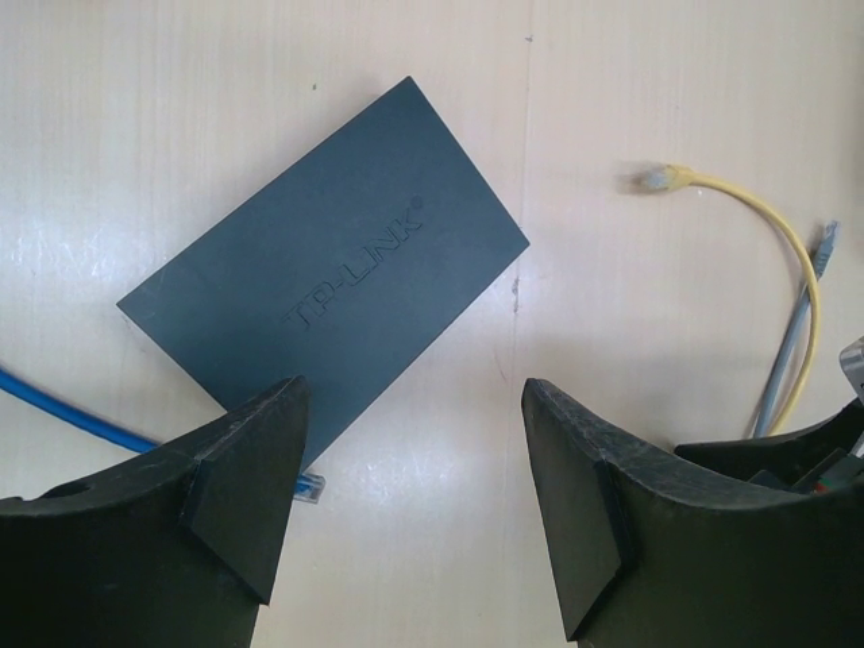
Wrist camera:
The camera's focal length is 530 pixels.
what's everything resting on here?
a light wood-grain surface
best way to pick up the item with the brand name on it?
grip opposite edges, keep it level
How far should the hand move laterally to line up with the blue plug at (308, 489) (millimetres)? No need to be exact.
53 mm left
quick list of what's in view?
A dark TP-LINK box, blue, yellow and grey network cables, and part of a black object at the right edge, plus the gripper's fingers.
